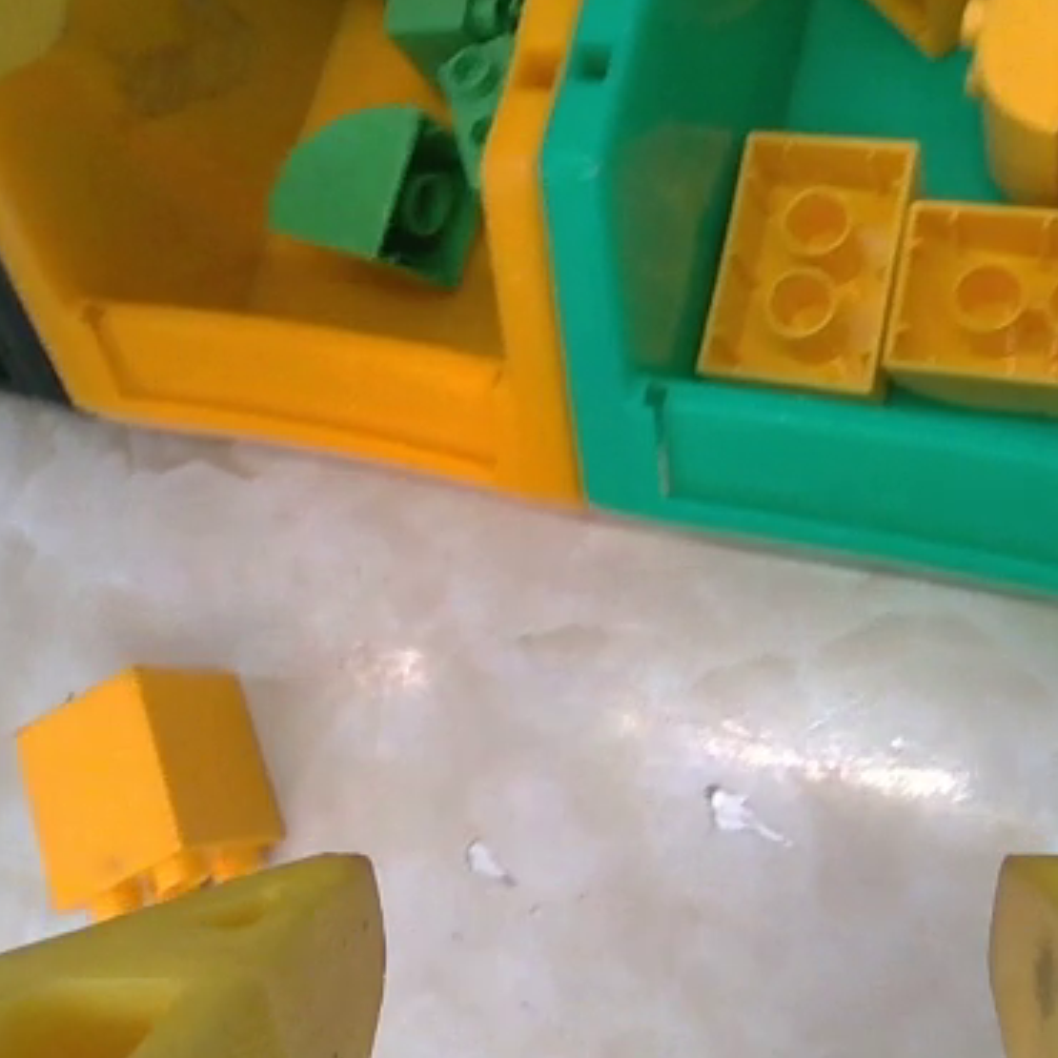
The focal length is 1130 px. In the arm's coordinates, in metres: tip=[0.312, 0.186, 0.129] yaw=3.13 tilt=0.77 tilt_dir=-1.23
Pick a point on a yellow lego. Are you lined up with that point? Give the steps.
Yellow lego: pixel (147, 784)
Spot straight below the gripper: (891, 847)
Gap right in the image ≈ -0.136 m
Gap up in the image ≈ 0.010 m
Image right, in the arm's axes = (cos(yaw), sin(yaw)) = (cos(3.13), sin(3.13)) = (-1.000, 0.012)
Image up, in the arm's axes = (-sin(yaw), cos(yaw)) = (-0.012, -1.000)
Move = gap right * image right + gap up * image up = -0.136 * (-1.000, 0.012) + 0.010 * (-0.012, -1.000) = (0.136, -0.012) m
New position = tip + move = (0.312, 0.186) + (0.136, -0.012) = (0.448, 0.174) m
Length of the move = sqrt(0.136^2 + (-0.012)^2) = 0.137 m
Lined up (within 0.02 m)? 0.137 >= 0.02, so no
